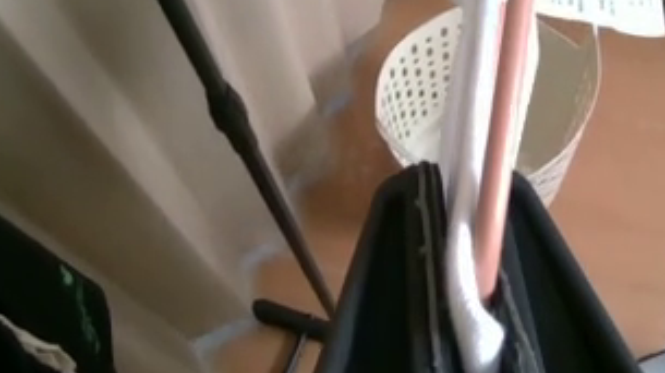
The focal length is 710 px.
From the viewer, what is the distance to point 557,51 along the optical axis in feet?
4.25

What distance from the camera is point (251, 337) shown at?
4.666 ft

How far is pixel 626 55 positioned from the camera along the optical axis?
1.57m

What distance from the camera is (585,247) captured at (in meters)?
1.38
